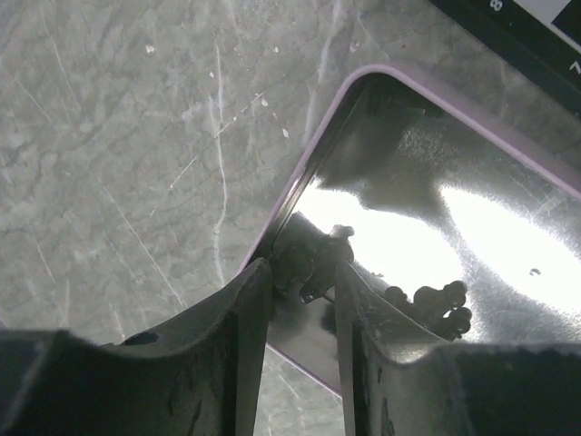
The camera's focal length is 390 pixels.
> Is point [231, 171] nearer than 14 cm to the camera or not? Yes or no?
No
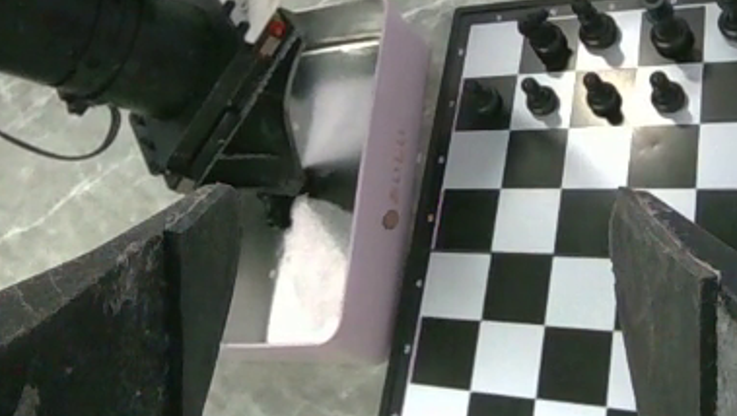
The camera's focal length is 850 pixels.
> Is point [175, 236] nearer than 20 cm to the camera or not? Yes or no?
Yes
